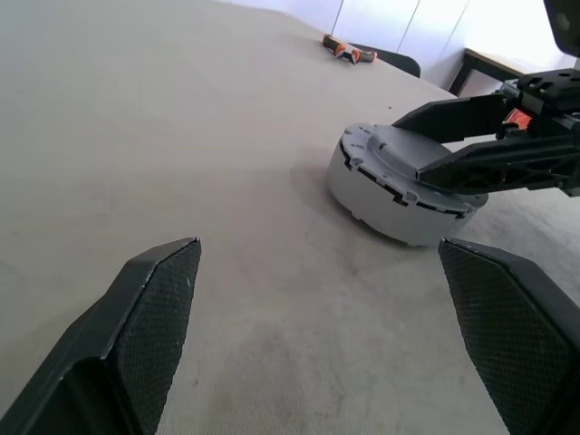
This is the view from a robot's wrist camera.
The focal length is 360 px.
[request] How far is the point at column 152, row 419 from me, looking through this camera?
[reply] Its depth is about 2.7 inches.
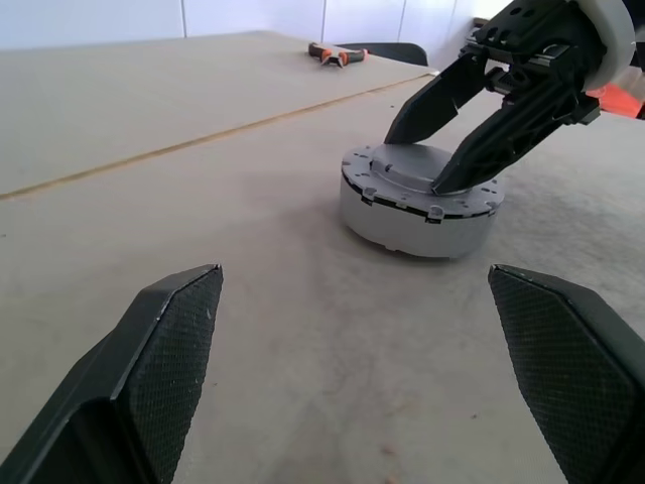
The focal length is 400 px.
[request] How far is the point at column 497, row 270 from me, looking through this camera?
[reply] Its depth is about 4.0 inches.
